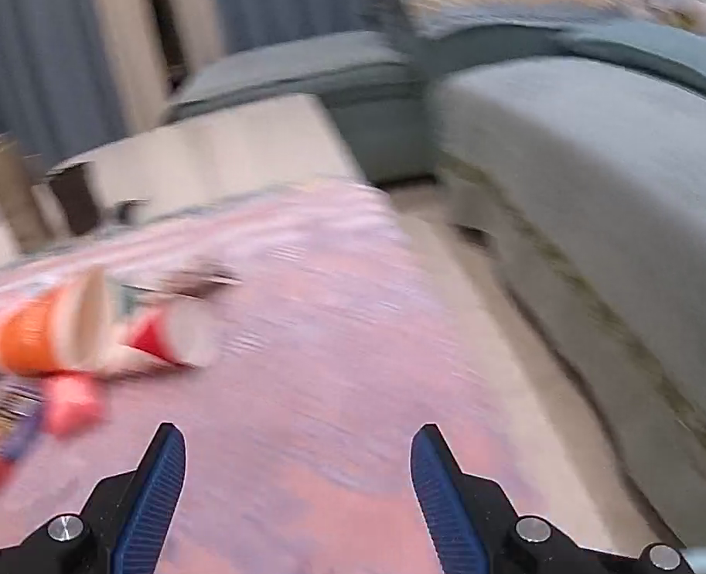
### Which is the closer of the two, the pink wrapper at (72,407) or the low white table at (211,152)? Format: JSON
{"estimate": "pink wrapper"}

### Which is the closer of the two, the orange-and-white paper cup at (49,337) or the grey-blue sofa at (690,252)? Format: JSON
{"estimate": "orange-and-white paper cup"}

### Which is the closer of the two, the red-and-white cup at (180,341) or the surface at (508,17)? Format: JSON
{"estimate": "red-and-white cup at (180,341)"}

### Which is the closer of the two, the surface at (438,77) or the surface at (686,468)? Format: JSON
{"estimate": "surface at (686,468)"}

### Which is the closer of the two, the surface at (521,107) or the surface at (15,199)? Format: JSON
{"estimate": "surface at (15,199)"}

